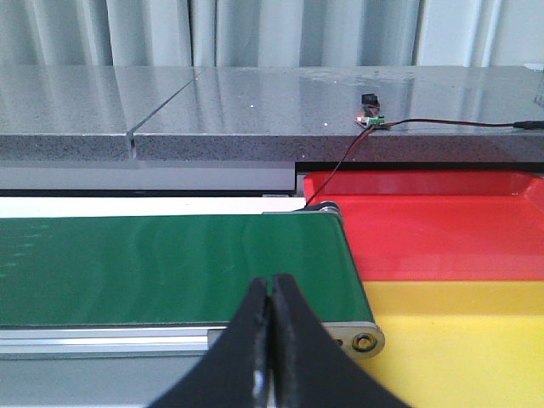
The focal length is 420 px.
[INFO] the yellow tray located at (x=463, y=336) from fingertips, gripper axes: right by 16 cm, down by 16 cm and forward by 19 cm
